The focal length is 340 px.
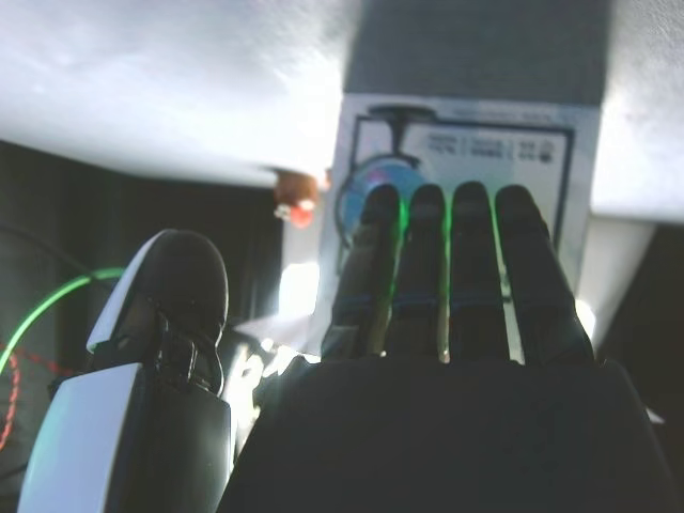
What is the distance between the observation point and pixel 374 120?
19.6 cm

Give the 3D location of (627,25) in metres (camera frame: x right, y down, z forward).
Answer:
(0.093, -0.083, 0.113)

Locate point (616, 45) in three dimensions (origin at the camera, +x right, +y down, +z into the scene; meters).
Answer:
(0.098, -0.083, 0.124)

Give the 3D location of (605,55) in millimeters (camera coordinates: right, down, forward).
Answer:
(98, -83, 131)

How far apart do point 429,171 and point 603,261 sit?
20.98 inches

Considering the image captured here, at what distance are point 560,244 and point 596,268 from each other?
1.629 ft

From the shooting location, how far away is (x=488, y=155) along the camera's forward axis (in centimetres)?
18.2

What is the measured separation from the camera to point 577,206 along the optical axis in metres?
0.17

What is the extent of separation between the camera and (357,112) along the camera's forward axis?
19.8 centimetres

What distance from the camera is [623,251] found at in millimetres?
551

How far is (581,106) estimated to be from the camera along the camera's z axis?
6.72 inches

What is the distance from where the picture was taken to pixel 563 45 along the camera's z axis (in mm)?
129

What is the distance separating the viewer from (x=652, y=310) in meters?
0.56

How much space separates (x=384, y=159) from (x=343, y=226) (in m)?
0.04

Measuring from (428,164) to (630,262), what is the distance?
552mm

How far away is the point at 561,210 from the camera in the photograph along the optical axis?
6.90 inches
